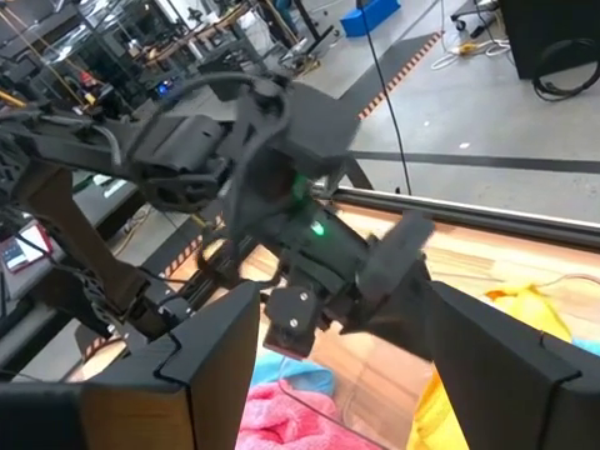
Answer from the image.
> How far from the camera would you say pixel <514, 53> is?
around 203.6 centimeters
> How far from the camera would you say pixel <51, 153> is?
around 39.1 centimeters
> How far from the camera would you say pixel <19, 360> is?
around 89.9 centimeters
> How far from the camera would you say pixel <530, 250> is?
around 46.0 centimeters
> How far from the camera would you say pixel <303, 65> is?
around 458.5 centimeters
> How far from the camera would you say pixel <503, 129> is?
around 201.5 centimeters
